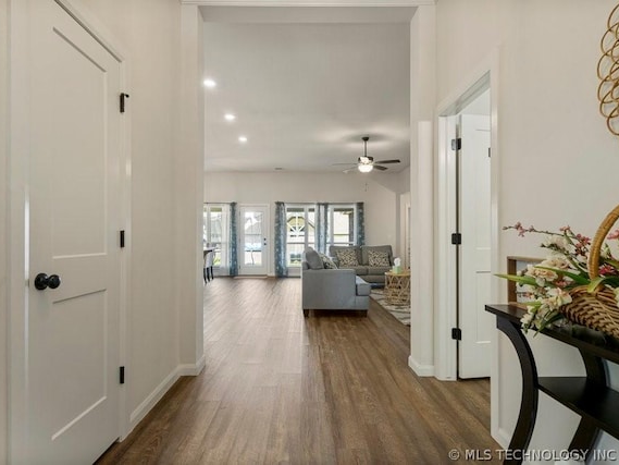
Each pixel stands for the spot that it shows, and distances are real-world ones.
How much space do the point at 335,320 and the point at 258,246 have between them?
5.48 m

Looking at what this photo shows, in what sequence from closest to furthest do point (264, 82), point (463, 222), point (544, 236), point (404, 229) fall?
point (544, 236), point (463, 222), point (264, 82), point (404, 229)

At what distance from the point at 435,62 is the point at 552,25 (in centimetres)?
134

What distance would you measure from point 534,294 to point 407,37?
291cm

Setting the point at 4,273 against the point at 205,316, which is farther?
the point at 205,316

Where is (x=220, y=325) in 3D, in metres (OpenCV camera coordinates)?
(-1.14, 1.17, 4.25)

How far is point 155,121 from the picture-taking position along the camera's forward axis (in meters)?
2.24

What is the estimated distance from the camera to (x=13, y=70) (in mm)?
1152

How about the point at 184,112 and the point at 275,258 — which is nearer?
the point at 184,112

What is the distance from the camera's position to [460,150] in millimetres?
2569

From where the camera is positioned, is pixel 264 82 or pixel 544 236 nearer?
pixel 544 236

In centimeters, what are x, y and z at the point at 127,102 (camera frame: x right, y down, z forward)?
(-102, -73, 187)

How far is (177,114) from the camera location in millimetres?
2602

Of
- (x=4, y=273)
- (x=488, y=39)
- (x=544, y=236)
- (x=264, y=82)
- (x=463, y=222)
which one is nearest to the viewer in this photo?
(x=4, y=273)

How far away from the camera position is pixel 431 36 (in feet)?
8.71

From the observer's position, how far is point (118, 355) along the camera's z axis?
1.80 metres

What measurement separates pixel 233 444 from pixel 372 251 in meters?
6.73

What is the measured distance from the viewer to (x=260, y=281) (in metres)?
8.63

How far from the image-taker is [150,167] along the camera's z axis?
7.14 ft

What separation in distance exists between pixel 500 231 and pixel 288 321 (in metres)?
3.20

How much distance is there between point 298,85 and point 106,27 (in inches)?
105

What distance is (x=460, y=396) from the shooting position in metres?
2.30

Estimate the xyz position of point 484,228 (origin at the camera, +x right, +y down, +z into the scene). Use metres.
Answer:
(1.35, -0.03, 2.60)
